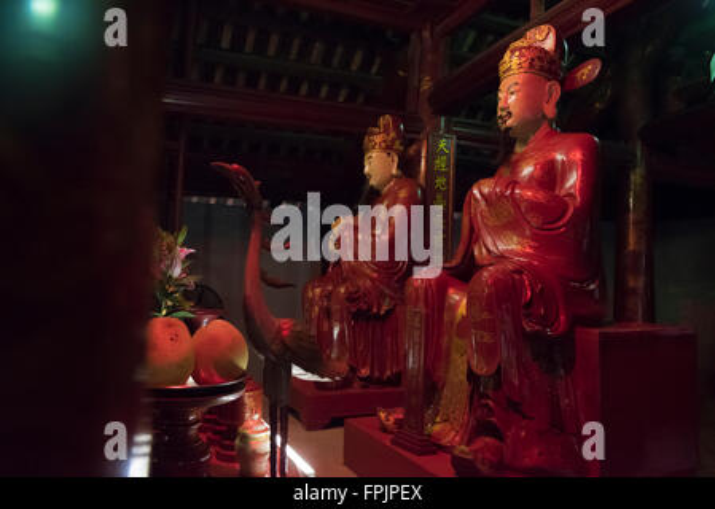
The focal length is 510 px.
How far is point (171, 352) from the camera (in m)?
1.46
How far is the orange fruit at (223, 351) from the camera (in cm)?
155.1
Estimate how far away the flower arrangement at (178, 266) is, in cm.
190.9
